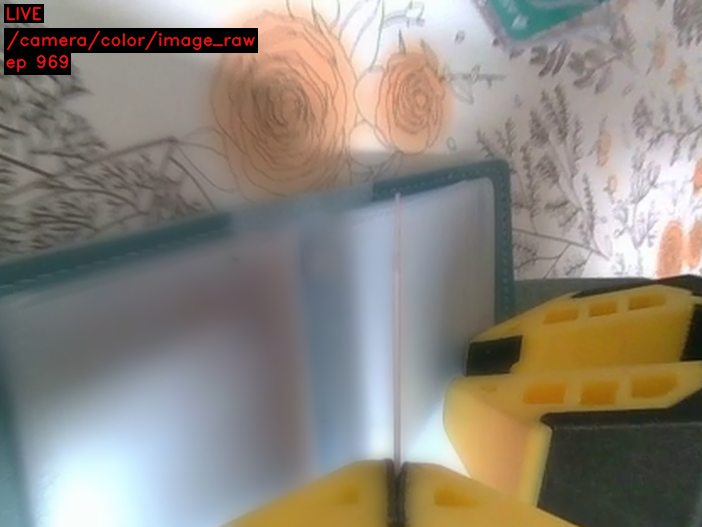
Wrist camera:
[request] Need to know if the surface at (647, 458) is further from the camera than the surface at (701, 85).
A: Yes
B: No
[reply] B: No
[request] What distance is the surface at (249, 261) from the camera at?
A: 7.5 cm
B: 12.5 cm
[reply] B: 12.5 cm
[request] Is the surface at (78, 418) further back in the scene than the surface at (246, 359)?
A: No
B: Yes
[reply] A: No
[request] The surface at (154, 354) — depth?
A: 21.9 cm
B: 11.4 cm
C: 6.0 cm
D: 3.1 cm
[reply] B: 11.4 cm
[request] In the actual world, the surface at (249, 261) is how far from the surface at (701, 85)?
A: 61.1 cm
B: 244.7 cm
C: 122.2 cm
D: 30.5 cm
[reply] D: 30.5 cm
